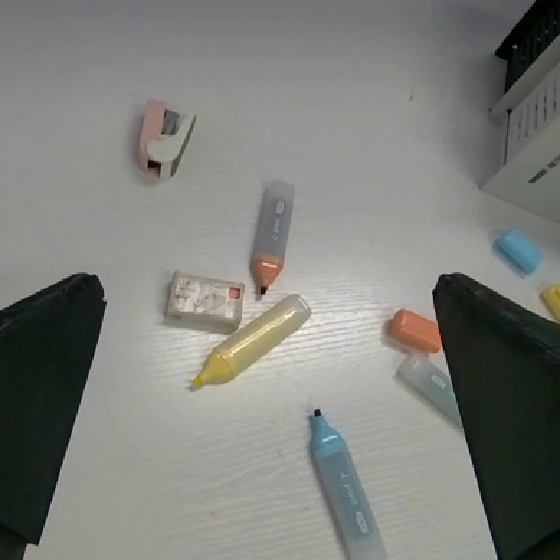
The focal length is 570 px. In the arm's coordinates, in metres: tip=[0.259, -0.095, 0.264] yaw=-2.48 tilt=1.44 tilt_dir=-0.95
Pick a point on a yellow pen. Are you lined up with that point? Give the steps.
Yellow pen: at (248, 344)
Spot straight below the gripper: (171, 449)
Gap right in the picture ≈ 0.046 m
Gap up in the picture ≈ 0.071 m
Picture right, in the arm's axes = (cos(yaw), sin(yaw)) = (cos(-2.48), sin(-2.48)) = (-0.789, -0.614)
Picture up, in the arm's axes = (-sin(yaw), cos(yaw)) = (0.614, -0.789)
Move = gap right × picture right + gap up × picture up = 0.046 × (-0.789, -0.614) + 0.071 × (0.614, -0.789) = (0.007, -0.084) m
Target = tip + move = (0.259, -0.095) + (0.007, -0.084) = (0.266, -0.179) m
Length of the move = √(0.007² + (-0.084)²) = 0.084 m
Lined up (within 0.02 m)? 0.084 ≥ 0.02, so no
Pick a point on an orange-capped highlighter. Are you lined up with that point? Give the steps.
Orange-capped highlighter: at (411, 328)
Spot straight below the gripper: (171, 449)
Gap right in the picture ≈ 0.174 m
Gap up in the picture ≈ 0.093 m
Picture right, in the arm's axes = (cos(yaw), sin(yaw)) = (cos(-2.48), sin(-2.48)) = (-0.789, -0.614)
Picture up, in the arm's axes = (-sin(yaw), cos(yaw)) = (0.614, -0.789)
Move = gap right × picture right + gap up × picture up = 0.174 × (-0.789, -0.614) + 0.093 × (0.614, -0.789) = (-0.080, -0.180) m
Target = tip + move = (0.259, -0.095) + (-0.080, -0.180) = (0.179, -0.275) m
Length of the move = √((-0.080)² + (-0.180)²) = 0.197 m
Lined up (within 0.02 m)? 0.197 ≥ 0.02, so no
